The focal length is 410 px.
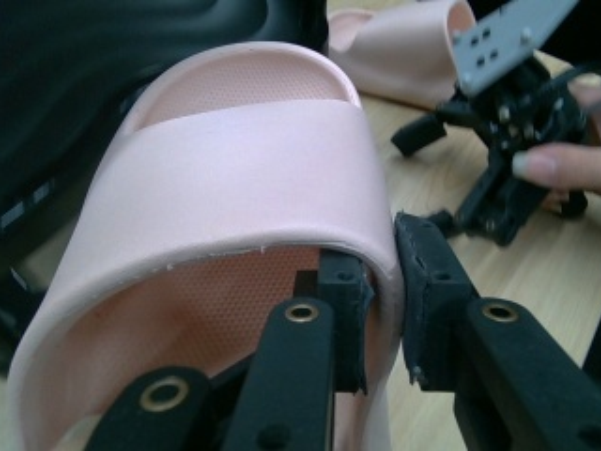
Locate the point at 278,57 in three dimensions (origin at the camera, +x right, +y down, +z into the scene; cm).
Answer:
(-0.9, -7.1, 17.2)

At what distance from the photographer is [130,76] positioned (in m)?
0.206

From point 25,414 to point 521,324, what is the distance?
3.98 inches

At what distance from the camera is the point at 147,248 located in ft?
0.268

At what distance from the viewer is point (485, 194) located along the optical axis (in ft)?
0.770

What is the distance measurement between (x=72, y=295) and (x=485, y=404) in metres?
0.078

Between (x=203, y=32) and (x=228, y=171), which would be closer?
(x=228, y=171)

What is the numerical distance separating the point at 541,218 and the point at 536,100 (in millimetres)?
125

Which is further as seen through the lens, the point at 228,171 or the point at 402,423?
the point at 402,423

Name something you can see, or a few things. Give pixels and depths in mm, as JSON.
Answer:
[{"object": "slipper", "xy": [237, 170], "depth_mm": 97}]

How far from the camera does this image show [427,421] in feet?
0.708

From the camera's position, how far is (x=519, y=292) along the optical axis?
26.2 cm

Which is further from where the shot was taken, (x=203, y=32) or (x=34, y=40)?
(x=203, y=32)

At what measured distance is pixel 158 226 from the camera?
0.086 metres

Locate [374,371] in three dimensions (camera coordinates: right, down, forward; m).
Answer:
(0.017, 0.034, 0.093)

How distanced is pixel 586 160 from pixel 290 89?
0.557ft

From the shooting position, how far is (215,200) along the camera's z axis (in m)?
0.090

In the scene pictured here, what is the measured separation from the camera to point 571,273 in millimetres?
271
